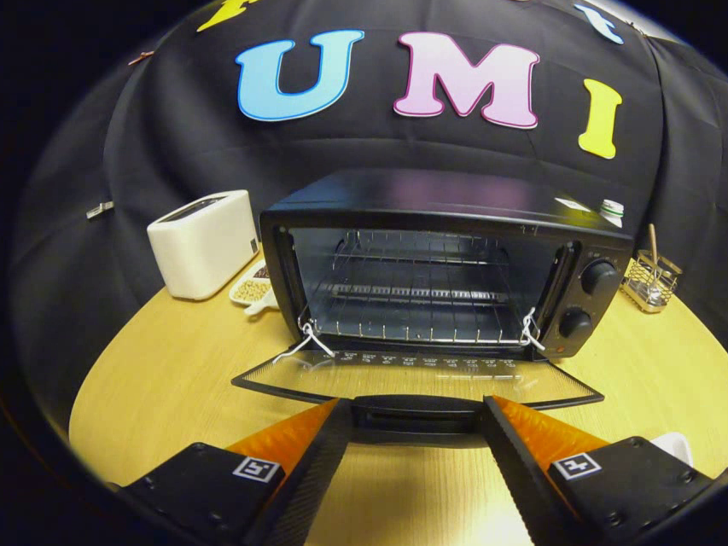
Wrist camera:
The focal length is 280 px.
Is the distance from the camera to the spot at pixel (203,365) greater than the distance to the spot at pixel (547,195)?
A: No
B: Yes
B
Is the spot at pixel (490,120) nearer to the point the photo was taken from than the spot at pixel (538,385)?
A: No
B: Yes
A
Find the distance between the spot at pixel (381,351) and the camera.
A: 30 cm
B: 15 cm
A
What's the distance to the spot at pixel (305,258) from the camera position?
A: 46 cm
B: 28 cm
B
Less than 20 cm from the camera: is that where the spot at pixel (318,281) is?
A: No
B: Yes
A
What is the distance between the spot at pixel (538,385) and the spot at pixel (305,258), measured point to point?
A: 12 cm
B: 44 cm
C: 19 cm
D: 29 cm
D
